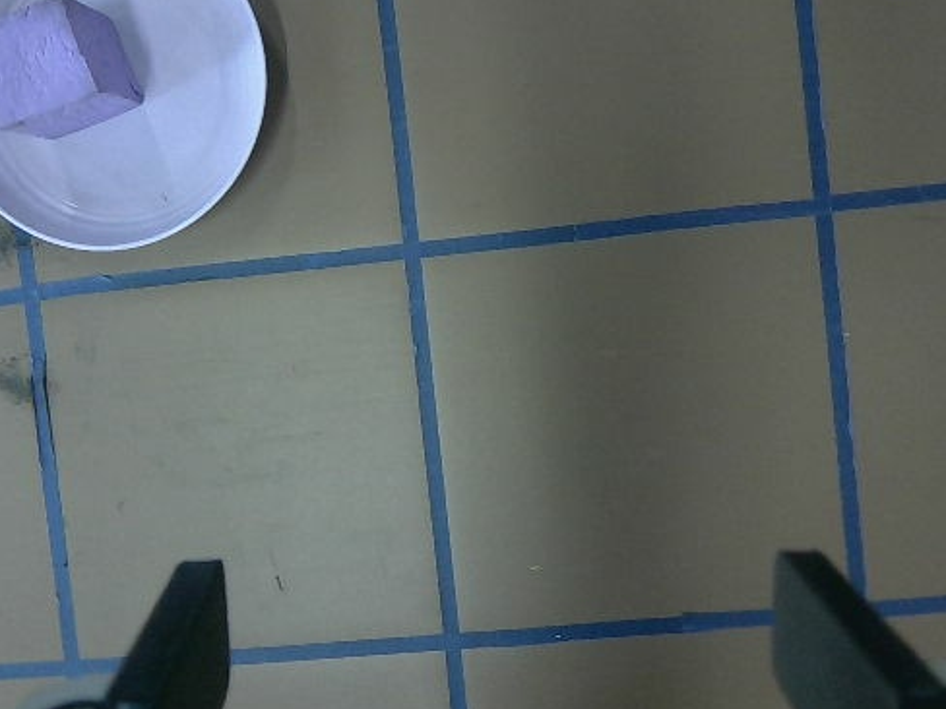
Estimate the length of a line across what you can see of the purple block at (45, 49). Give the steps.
Real span ≈ 7.2 cm
Endpoints: (29, 5), (76, 128)
Span in the image = √((76 − 29)² + (128 − 5)²) = 132 px
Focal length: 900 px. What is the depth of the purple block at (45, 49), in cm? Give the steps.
Depth = focal length × real span ÷ span in the image = 900 × 7.2 ÷ 132 = 49.1 cm
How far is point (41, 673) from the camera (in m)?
0.563
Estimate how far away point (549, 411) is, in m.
0.535
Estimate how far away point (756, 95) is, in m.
0.522
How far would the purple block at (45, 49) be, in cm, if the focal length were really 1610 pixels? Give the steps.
Depth = focal length × real span ÷ span in the image = 1610 × 7.2 ÷ 132 = 87.8 cm
